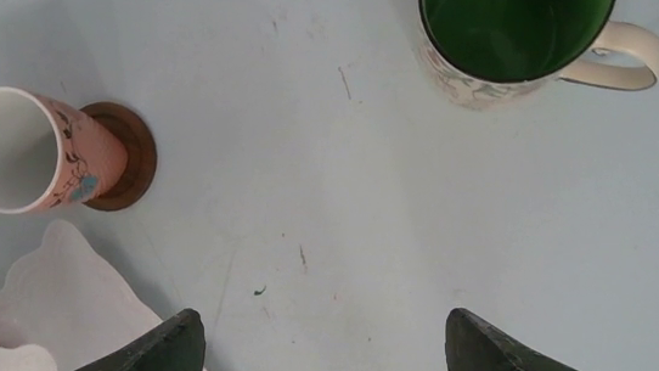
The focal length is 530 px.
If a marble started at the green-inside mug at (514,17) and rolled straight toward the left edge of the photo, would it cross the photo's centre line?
yes
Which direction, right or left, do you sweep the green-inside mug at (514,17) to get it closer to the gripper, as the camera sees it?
left
